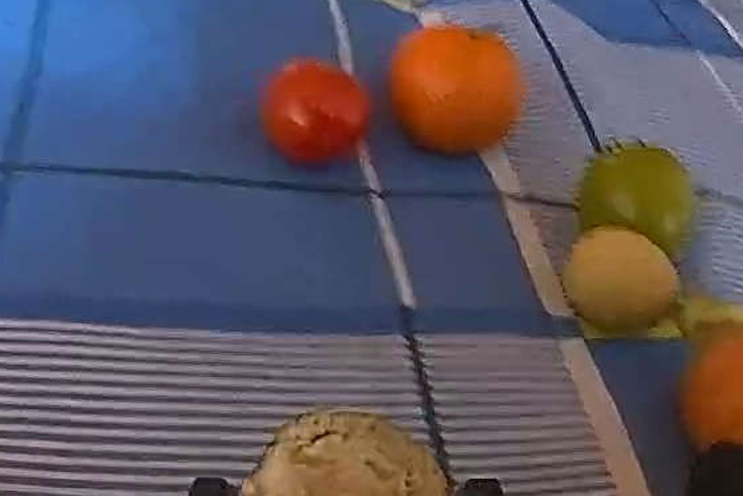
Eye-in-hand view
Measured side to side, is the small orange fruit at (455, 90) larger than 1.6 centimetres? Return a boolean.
true
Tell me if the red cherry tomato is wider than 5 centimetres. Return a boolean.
false
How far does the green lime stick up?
about 2.8 centimetres
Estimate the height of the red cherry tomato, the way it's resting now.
about 2.0 centimetres
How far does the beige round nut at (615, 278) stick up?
about 2.0 centimetres
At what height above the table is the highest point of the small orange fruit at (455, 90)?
about 3.1 centimetres
